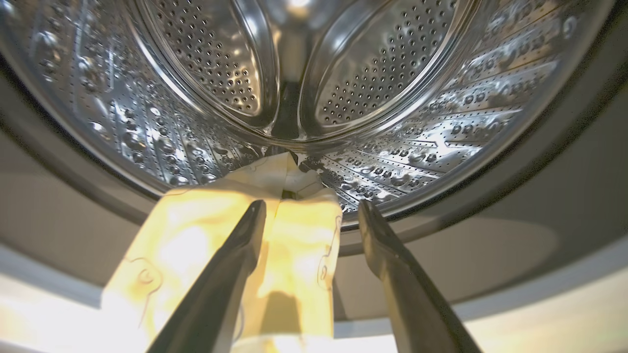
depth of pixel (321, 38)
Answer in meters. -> around 0.363 meters
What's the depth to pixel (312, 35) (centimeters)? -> around 36.2 centimeters
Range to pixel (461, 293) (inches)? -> around 4.8 inches
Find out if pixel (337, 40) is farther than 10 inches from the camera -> yes
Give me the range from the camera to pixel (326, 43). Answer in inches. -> around 14.4 inches
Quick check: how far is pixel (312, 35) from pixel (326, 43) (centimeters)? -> around 2.4 centimeters
